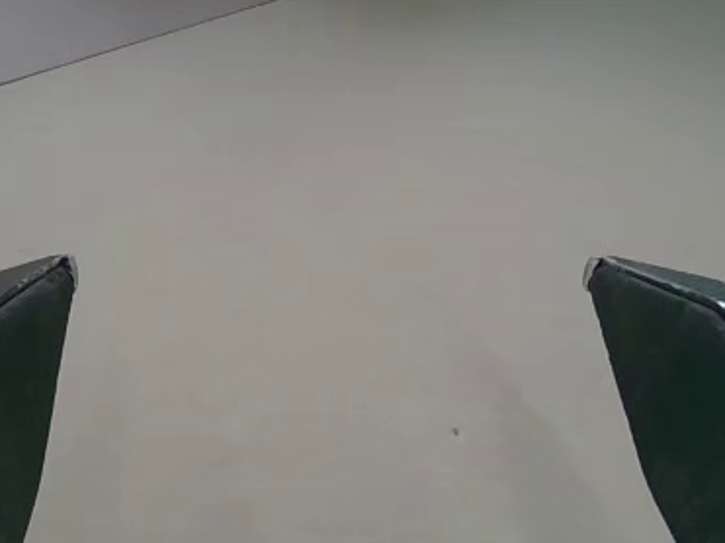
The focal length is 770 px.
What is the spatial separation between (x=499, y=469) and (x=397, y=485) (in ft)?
0.062

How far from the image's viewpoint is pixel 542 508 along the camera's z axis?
14.0 centimetres

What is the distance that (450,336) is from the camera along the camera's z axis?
0.166 m

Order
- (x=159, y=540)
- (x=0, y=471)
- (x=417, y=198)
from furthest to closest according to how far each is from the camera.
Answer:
(x=417, y=198) > (x=159, y=540) > (x=0, y=471)

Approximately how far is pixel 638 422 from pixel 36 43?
0.216 m

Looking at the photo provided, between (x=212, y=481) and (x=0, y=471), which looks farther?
(x=212, y=481)

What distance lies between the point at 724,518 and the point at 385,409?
0.079m

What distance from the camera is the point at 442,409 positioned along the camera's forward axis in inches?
6.09

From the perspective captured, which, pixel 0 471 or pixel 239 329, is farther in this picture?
pixel 239 329

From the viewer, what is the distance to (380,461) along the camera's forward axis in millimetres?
147

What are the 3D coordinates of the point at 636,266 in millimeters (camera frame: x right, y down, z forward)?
(34, -1, 102)

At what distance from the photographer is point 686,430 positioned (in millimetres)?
88

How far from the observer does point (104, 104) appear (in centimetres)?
21.6

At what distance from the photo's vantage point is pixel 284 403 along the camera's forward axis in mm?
154

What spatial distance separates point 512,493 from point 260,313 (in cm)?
6.3

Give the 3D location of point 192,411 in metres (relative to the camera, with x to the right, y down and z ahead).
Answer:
(-0.034, 0.028, 0.151)

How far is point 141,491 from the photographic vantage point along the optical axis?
13.8 cm

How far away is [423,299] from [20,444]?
0.349 ft

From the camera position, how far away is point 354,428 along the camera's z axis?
0.151m

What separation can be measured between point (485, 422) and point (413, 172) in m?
0.074

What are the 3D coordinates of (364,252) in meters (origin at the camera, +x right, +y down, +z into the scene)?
(0.000, -0.004, 0.182)

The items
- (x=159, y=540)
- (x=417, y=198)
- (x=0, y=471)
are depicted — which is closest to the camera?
(x=0, y=471)

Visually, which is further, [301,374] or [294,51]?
[294,51]
